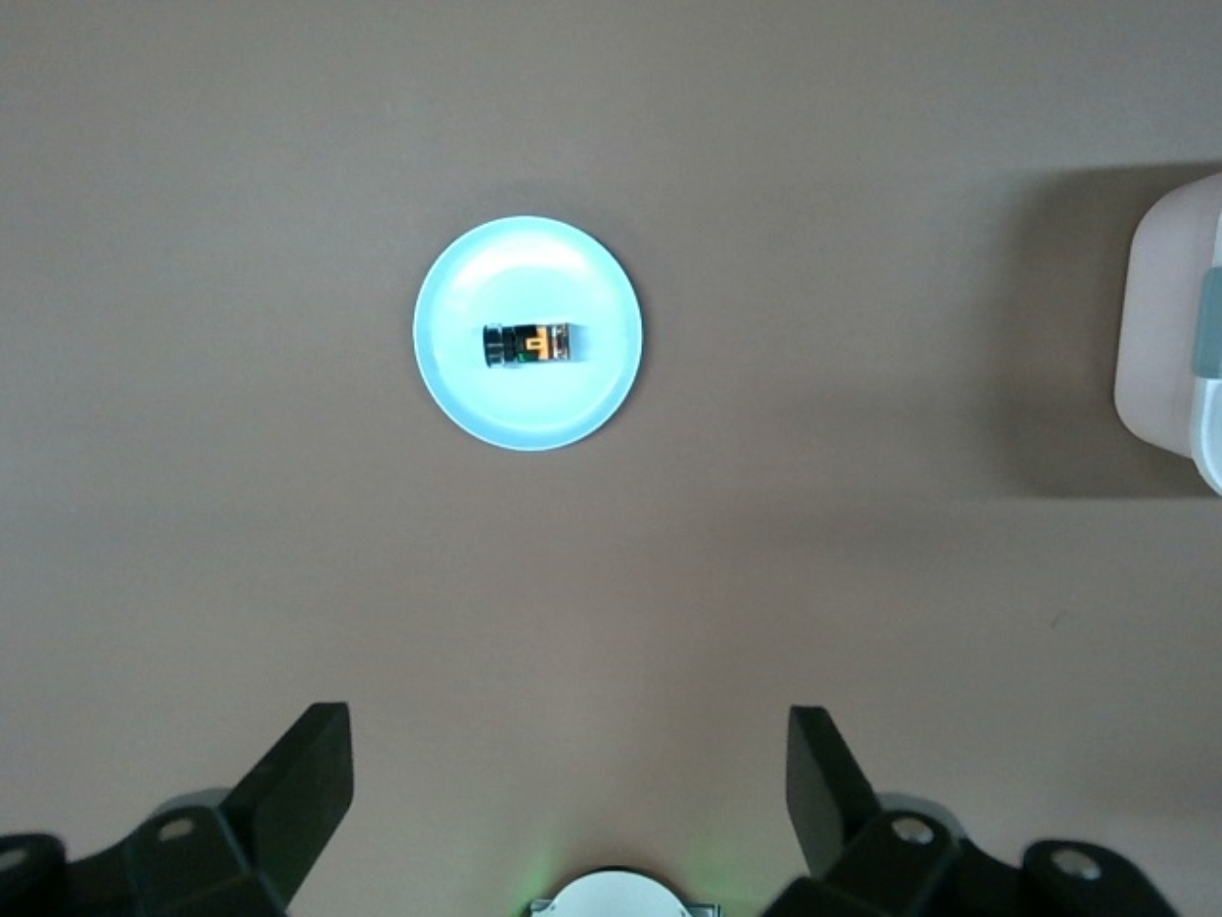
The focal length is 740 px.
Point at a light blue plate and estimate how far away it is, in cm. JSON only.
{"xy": [520, 268], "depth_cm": 59.4}
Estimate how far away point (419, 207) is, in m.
0.594
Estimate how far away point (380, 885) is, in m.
0.738
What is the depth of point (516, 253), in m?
0.590
